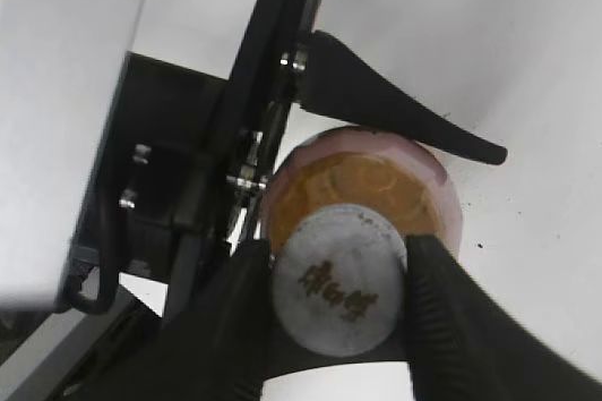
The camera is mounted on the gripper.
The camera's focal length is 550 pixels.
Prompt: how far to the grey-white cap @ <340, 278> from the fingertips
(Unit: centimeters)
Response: around 1.1 centimeters

